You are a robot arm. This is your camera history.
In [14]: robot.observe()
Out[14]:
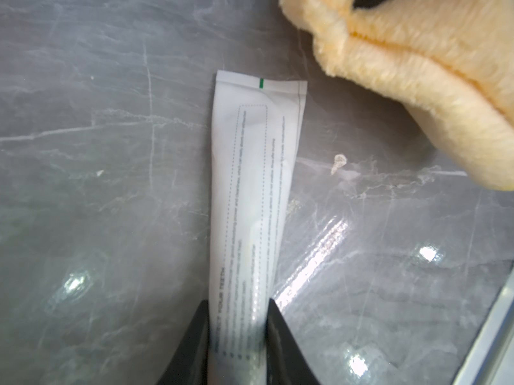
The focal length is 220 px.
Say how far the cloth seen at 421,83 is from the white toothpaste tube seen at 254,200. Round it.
The distance is about 8 cm.

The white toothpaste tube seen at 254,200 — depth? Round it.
9 cm.

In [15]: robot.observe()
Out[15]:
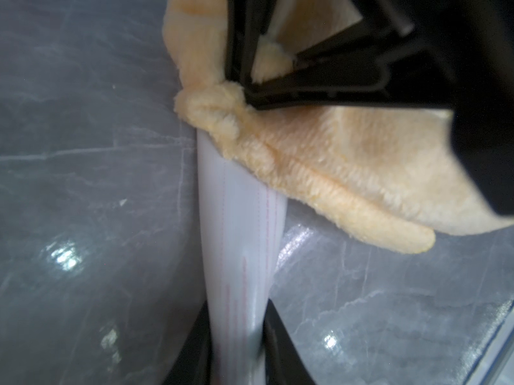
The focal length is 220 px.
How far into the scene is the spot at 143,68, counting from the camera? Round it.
It's about 9 cm away.

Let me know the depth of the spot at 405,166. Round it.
Close to 7 cm.

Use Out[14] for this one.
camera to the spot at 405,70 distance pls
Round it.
That's 8 cm.

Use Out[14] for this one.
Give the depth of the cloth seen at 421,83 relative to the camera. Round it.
It's roughly 8 cm from the lens.

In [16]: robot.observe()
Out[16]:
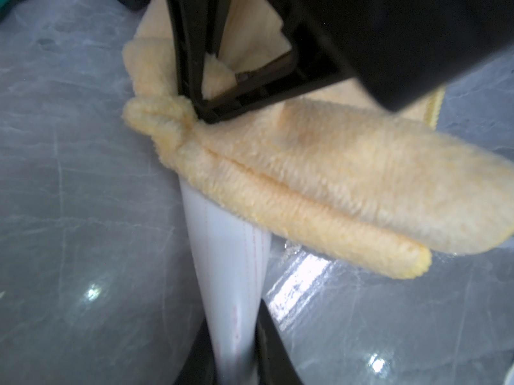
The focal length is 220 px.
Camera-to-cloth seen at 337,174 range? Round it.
I'd say 7 cm.

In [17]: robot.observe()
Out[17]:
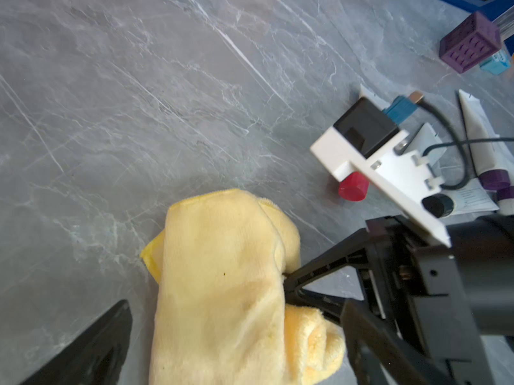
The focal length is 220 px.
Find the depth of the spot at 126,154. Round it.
Maybe 18 cm.

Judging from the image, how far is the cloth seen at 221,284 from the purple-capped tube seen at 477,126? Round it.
roughly 48 cm

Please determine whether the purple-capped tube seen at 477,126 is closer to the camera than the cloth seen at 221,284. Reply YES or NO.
NO

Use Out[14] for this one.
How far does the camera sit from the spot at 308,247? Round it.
It's roughly 12 cm from the lens.

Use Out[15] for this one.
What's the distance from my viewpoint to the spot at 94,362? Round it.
That's 8 cm.

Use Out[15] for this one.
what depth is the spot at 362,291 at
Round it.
Estimated at 12 cm.

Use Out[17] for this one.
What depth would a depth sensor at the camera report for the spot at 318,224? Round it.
Somewhere near 24 cm.

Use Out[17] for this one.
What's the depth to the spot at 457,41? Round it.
It's 41 cm away.

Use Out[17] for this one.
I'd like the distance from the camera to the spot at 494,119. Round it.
44 cm or so.

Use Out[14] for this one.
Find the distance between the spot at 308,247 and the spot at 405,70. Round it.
8 cm or so.

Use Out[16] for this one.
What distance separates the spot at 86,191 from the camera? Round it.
I'd say 9 cm.

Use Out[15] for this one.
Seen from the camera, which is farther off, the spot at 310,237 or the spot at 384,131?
The spot at 310,237.

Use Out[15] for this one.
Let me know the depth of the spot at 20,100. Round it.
Looks like 7 cm.

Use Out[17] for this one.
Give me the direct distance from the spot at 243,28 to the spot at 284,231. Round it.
Estimated: 25 cm.

